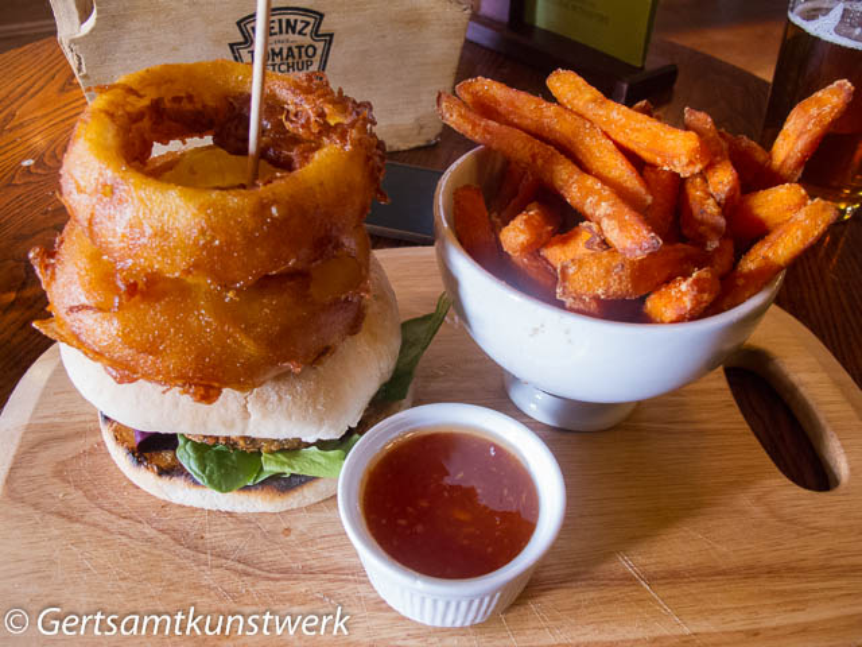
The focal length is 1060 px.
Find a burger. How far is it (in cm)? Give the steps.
Pixel: (225, 287)
Edges: (189, 65), (266, 510)
Apparent size = sqrt((266 - 189)**2 + (510 - 65)**2) = 452 px
True size ~ 14.0 cm
Depth = focal length * true size / apparent size = 1060 * 14.0 / 452 = 32.8 cm
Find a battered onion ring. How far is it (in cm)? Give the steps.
Pixel: (201, 318)
Edges: (37, 324), (360, 321)
Apparent size = sqrt((360 - 37)**2 + (324 - 321)**2) = 323 px
True size ~ 9.8 cm
Depth = focal length * true size / apparent size = 1060 * 9.8 / 323 = 32.2 cm
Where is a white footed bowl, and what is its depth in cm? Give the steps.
Pixel: (571, 341)
Edges: (439, 263), (682, 384)
Apparent size = sqrt((682 - 439)**2 + (384 - 263)**2) = 271 px
True size ~ 8.6 cm
Depth = focal length * true size / apparent size = 1060 * 8.6 / 271 = 33.6 cm
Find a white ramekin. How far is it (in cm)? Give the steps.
Pixel: (435, 589)
Edges: (419, 622), (489, 409)
Apparent size = sqrt((489 - 419)**2 + (622 - 409)**2) = 224 px
True size ~ 6.8 cm
Depth = focal length * true size / apparent size = 1060 * 6.8 / 224 = 32.2 cm
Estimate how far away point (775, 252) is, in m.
0.319
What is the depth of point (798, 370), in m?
0.419
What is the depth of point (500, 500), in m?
0.330
